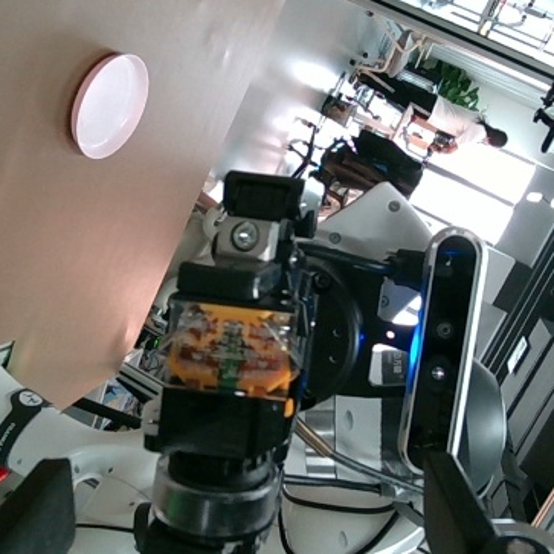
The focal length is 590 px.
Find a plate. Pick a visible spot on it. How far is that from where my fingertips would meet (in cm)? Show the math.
Where the fingertips would meet: at (253, 465), depth ≈ 16.4 cm
Plate: at (110, 98), depth ≈ 96.0 cm
Ahead = object depth - fingertip depth = 96.0 - 16.4 = 79.6 cm
Right of the fingertips ≈ -28.2 cm
Down from the fingertips ≈ -29.5 cm
Straight-line distance = √(ahead² + right² + down²) = √(79.6² + (-28.2)² + (-29.5)²) = 89.5 cm
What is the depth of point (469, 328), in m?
0.255
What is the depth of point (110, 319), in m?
1.392
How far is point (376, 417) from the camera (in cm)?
29.4
